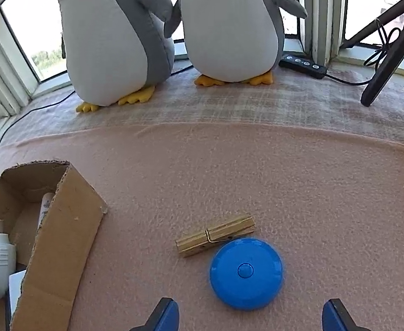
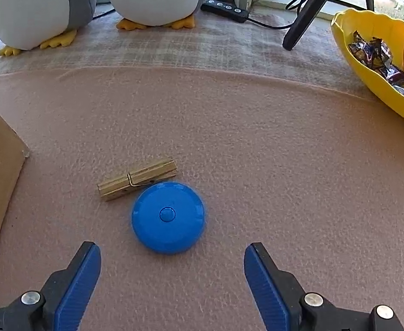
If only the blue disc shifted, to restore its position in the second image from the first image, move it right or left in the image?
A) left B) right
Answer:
A
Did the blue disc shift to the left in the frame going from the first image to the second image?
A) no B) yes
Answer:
B
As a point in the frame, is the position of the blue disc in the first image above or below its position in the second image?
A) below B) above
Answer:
A
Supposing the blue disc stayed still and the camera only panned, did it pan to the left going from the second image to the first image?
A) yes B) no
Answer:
A
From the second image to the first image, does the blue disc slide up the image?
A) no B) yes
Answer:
A
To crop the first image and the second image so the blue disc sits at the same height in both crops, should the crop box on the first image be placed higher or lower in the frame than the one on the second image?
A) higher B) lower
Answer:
B
